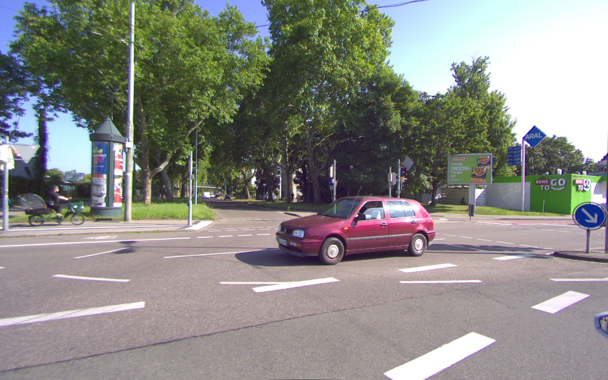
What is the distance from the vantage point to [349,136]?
35594 mm

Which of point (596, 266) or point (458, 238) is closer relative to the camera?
point (596, 266)

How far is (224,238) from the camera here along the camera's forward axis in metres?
9.66

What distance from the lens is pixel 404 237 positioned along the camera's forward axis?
24.5 feet

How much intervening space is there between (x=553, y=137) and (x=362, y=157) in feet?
207

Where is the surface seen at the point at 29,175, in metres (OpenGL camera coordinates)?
(-35.07, 1.99, -39.49)

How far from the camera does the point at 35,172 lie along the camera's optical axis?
38873 millimetres

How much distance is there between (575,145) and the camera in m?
72.5

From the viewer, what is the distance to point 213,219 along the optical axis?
17.4 m

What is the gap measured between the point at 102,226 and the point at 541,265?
14719 millimetres

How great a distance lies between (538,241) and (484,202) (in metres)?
30.8

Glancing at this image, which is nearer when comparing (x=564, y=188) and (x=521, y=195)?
(x=564, y=188)

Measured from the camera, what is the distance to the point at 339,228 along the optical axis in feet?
22.9

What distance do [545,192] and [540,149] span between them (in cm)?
4894

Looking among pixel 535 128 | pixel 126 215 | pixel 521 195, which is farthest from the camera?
pixel 521 195

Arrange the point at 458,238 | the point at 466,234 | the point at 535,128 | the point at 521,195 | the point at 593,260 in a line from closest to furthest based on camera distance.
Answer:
the point at 593,260, the point at 458,238, the point at 466,234, the point at 535,128, the point at 521,195

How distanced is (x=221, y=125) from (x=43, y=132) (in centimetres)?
2332

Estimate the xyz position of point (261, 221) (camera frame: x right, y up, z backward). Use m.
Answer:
(-2.27, -1.44, -15.89)

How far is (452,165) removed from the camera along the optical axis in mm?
30882

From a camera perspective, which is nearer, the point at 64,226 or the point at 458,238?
the point at 458,238

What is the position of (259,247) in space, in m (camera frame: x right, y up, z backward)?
(-1.20, -1.36, -7.98)

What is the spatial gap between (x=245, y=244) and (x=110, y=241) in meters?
4.00

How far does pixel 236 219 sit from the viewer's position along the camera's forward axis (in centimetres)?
1738
